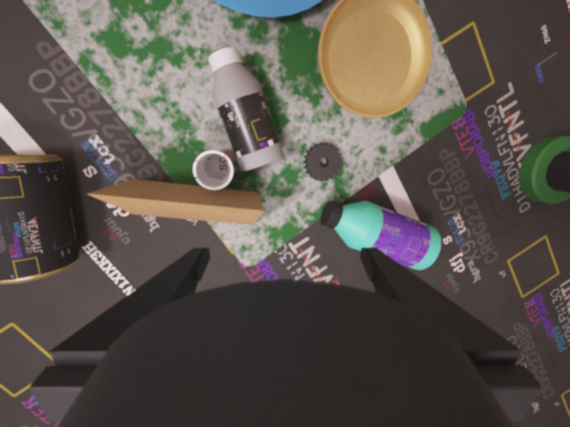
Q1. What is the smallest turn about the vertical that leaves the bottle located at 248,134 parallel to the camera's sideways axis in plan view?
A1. 70°.

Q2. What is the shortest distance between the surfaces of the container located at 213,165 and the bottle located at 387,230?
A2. 11.4 centimeters.

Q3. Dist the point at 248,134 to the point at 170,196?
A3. 9.3 centimeters.

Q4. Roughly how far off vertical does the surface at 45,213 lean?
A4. 31°.

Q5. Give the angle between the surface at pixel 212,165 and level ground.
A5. 0°.

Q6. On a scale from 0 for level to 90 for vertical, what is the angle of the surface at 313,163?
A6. 0°.

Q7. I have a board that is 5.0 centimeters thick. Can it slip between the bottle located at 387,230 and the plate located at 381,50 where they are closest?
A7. Yes.

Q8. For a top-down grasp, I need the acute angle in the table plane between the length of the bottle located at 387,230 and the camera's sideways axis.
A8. 21°.

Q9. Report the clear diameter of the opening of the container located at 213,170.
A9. 3.2 centimeters.

